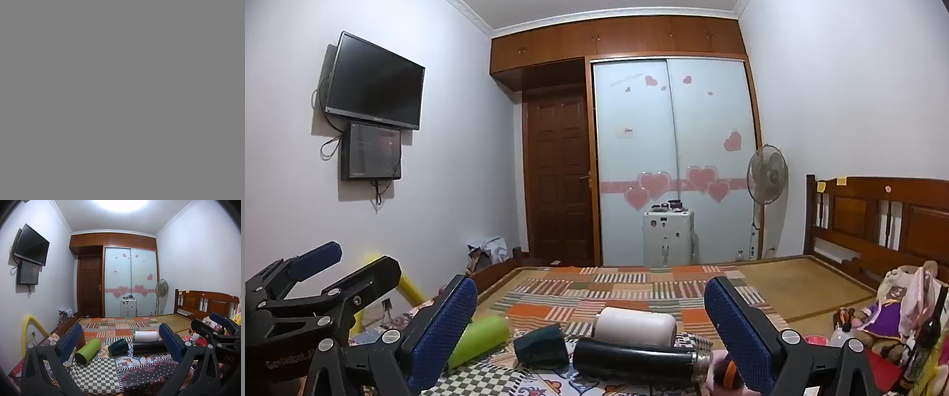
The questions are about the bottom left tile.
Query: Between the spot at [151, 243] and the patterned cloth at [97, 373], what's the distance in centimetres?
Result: 303
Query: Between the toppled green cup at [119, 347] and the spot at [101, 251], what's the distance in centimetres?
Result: 285
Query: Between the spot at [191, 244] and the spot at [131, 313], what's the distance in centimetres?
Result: 193
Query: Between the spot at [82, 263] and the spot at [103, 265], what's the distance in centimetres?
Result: 106
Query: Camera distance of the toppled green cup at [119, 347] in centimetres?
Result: 39
